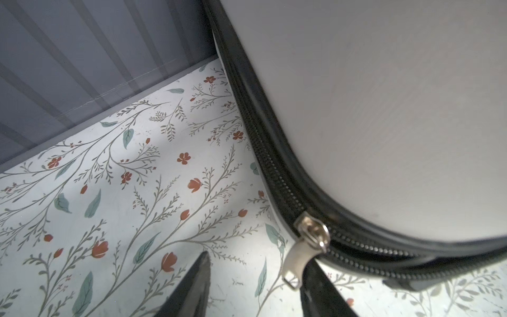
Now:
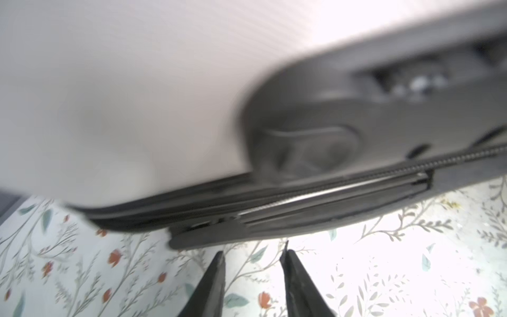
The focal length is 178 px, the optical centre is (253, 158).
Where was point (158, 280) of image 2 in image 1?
[238, 215]
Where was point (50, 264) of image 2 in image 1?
[128, 174]
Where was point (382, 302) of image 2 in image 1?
[470, 289]
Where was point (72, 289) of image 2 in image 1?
[149, 200]
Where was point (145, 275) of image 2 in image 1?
[225, 207]
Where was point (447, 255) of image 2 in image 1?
out of view
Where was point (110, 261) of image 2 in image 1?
[189, 186]
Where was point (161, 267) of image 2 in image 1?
[242, 204]
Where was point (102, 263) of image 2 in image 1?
[181, 186]
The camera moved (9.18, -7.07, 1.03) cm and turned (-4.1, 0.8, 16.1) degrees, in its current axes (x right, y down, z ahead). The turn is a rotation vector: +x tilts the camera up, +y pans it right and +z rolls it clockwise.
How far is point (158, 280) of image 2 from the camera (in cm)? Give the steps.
Same point in image 1: (238, 215)
Lens distortion: small, but non-square pixels can throw off triangulation
Estimated depth ≈ 17.9 cm
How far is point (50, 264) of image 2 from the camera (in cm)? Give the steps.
Same point in image 1: (128, 174)
Lens distortion: small, but non-square pixels can throw off triangulation
Estimated depth ≈ 20.9 cm
